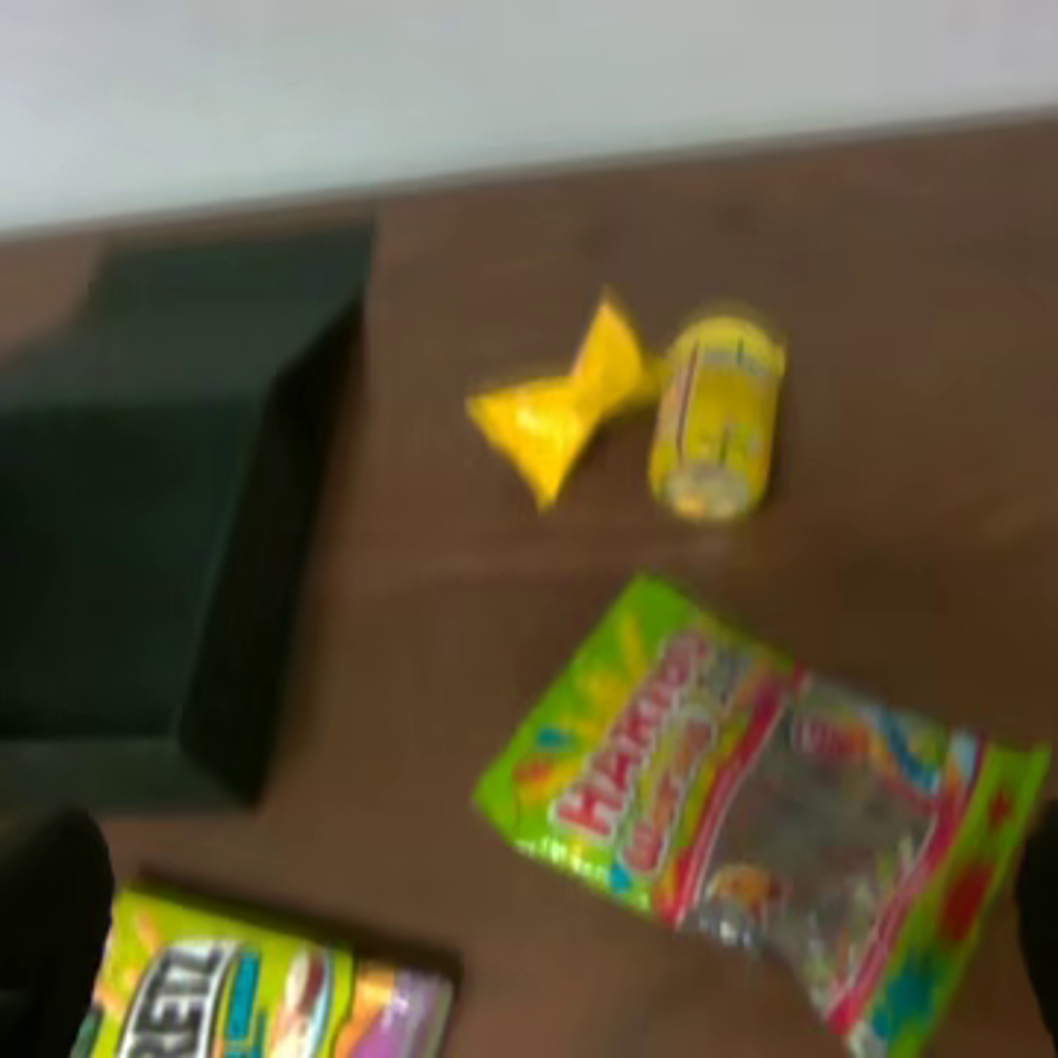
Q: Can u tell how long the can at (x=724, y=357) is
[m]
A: 0.104 m
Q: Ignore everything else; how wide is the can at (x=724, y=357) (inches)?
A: 2.1 in
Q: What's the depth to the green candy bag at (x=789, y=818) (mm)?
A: 343 mm
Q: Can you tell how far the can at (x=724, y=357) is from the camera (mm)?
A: 453 mm
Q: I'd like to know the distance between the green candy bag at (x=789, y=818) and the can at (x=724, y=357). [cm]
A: 21.6 cm
